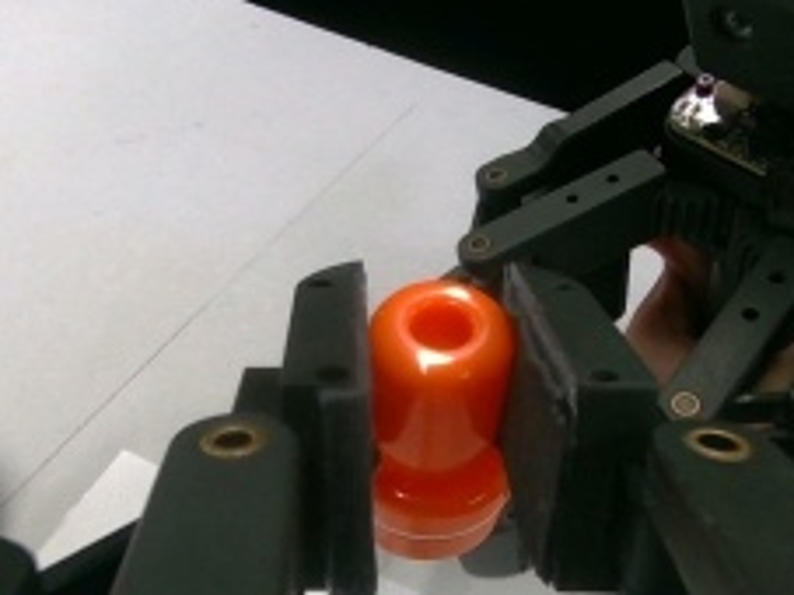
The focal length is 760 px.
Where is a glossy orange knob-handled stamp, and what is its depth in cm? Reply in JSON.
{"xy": [438, 323], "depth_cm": 9.9}
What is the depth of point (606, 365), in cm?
8.2
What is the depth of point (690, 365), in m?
0.140
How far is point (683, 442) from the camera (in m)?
0.074
